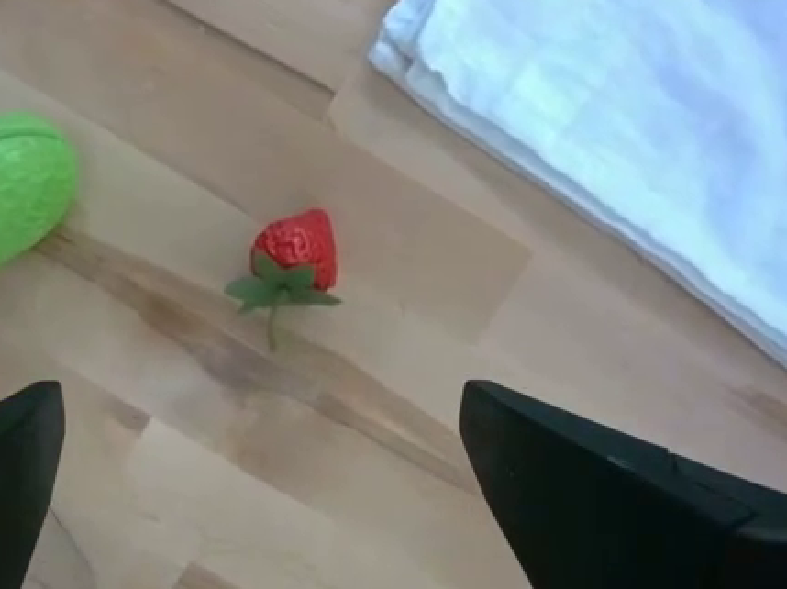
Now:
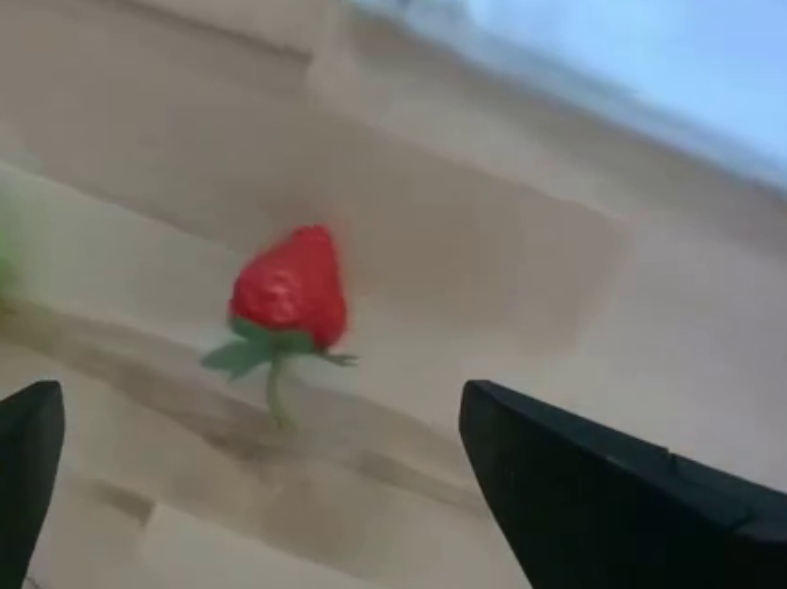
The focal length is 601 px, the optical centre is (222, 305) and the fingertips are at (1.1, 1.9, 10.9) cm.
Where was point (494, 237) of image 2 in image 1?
[441, 244]
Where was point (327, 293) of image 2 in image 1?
[326, 250]
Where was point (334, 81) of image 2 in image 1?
[347, 113]
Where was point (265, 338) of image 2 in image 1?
[276, 275]
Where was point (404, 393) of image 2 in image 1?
[363, 351]
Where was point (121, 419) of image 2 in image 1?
[140, 341]
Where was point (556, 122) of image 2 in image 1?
[494, 170]
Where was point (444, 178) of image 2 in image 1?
[413, 195]
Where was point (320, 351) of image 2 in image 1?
[315, 290]
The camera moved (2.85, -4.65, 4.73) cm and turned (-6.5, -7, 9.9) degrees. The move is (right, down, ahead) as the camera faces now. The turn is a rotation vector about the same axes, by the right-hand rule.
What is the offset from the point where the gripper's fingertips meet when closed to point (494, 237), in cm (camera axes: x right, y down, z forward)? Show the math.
Same point in image 1: (441, 244)
Lens distortion: small
Without the rotation = (441, 244) rotated by (6.5, 7, -9.9) degrees = (513, 122)
Parallax in y = 122 − 237 = -115 px
Pixels from centre = 122 − 305 = -183 px
Depth = (focal length × move down − pixels from centre × move ahead) / parallax = (601 × (-4.65) − (-183) × 4.73) / (-115) = (-2794.65 − (-865.59)) / (-115) = -1929.06 / (-115) = 16.8 cm
Right of the camera = (x − centre x) × depth / focal length = (494 − 222) × 16.8 / 601 = 7.6 cm
Down from the camera = (y − centre y) × depth / focal length = (237 − 305) × 16.8 / 601 = -1.9 cm
From the fingertips = (right, down, depth) − fingertips = (7.6, -1.9, 16.8) − (1.1, 1.9, 10.9) = (6.5, -3.8, 5.9) cm
Between the fingers? no
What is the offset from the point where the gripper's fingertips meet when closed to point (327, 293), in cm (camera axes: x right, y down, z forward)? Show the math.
Same point in image 1: (326, 250)
Lens distortion: small
Without the rotation = (326, 250) rotated by (6.5, 7, -9.9) degrees = (388, 153)
Parallax in y = 153 − 293 = -140 px
Pixels from centre = 153 − 305 = -152 px
Depth = (focal length × move down − pixels from centre × move ahead) / parallax = (601 × (-4.65) − (-152) × 4.73) / (-140) = (-2794.65 − (-718.96)) / (-140) = -2075.69 / (-140) = 14.8 cm
Right of the camera = (x − centre x) × depth / focal length = (327 − 222) × 14.8 / 601 = 2.6 cm
Down from the camera = (y − centre y) × depth / focal length = (293 − 305) × 14.8 / 601 = -0.3 cm
From the fingertips = (right, down, depth) − fingertips = (2.6, -0.3, 14.8) − (1.1, 1.9, 10.9) = (1.5, -2.2, 3.9) cm
Between the fingers? no
